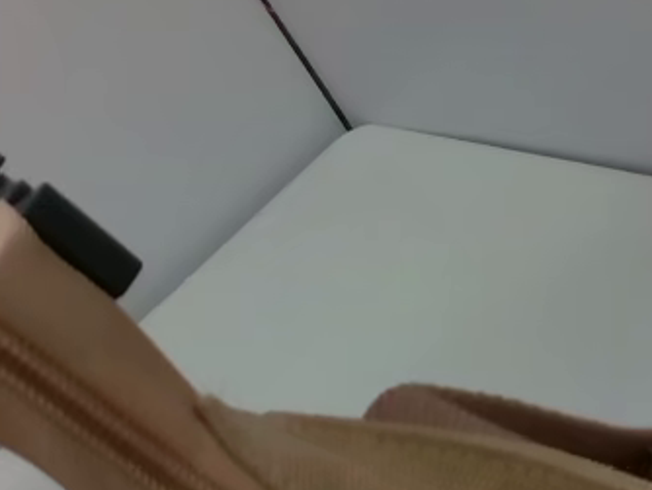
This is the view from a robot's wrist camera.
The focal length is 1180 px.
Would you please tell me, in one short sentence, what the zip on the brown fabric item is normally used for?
It is used to open and close the item.
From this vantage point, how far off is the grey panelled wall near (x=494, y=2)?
604 mm
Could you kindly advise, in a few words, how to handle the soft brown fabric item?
Grip the fabric gently, without snagging it.
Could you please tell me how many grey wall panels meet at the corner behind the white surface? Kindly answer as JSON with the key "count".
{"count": 2}
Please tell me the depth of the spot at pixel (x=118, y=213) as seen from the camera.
816 mm
